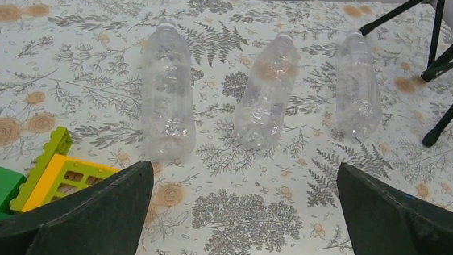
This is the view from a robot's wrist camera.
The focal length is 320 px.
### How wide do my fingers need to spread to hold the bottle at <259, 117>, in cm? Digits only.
7.0

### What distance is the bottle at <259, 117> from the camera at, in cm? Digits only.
44.4

